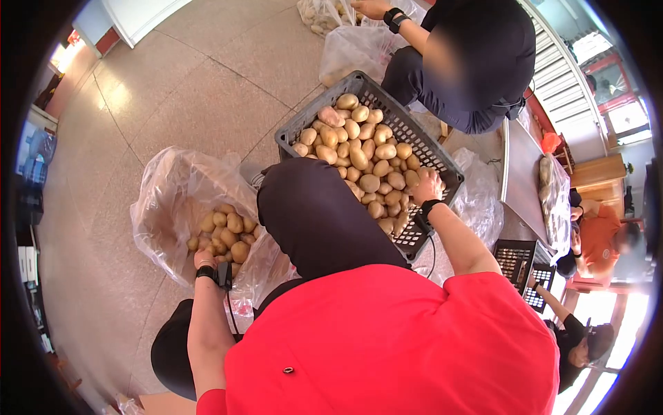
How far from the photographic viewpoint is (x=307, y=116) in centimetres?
53.4

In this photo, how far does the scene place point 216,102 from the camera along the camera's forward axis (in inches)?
27.57

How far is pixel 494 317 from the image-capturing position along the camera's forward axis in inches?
6.16

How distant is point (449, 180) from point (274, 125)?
26.12 inches

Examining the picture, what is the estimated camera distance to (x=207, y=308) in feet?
1.090

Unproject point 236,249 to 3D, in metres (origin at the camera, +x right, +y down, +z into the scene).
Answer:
(-0.306, 0.114, 0.592)

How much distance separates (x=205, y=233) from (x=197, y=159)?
0.922 feet

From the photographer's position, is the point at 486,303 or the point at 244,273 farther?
the point at 244,273

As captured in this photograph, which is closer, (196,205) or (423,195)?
(423,195)

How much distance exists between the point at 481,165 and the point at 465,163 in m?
0.093

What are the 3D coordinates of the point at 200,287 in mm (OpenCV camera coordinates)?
(-294, 165, 372)

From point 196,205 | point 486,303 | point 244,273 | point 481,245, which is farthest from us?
point 196,205

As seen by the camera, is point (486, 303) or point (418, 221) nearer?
point (486, 303)

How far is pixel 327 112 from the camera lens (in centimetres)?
55.0

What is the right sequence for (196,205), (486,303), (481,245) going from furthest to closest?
(196,205)
(481,245)
(486,303)

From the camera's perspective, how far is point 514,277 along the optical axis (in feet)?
2.312

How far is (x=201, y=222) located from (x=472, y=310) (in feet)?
2.562

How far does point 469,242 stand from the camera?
360mm

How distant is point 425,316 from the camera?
0.628ft

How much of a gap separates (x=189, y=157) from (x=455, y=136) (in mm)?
1170

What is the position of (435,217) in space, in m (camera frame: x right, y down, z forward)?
(0.236, 0.014, 0.468)

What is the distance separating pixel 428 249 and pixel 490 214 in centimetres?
38.2

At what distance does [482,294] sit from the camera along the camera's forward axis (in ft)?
0.678
